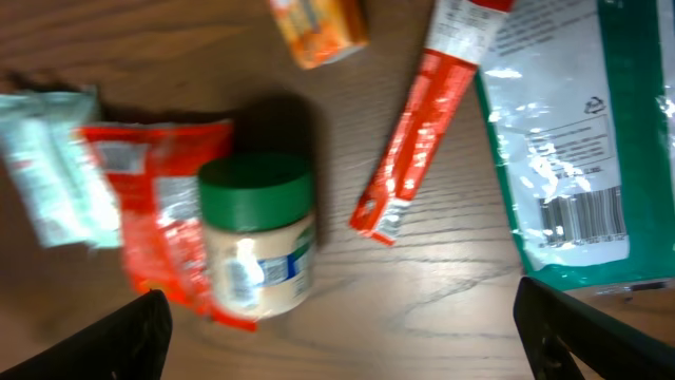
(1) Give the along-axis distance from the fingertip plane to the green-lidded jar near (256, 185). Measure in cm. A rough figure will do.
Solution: 9 cm
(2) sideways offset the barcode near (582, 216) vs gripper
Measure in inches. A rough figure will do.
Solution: right by 5 in
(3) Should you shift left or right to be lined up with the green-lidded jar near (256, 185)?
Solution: left
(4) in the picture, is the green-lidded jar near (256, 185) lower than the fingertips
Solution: no
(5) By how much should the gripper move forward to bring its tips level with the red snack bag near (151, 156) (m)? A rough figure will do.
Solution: 0.13 m
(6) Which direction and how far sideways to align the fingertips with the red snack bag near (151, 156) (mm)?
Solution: left by 118 mm
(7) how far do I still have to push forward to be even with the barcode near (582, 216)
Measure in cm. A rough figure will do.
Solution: 9 cm
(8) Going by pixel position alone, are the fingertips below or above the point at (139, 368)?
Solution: above
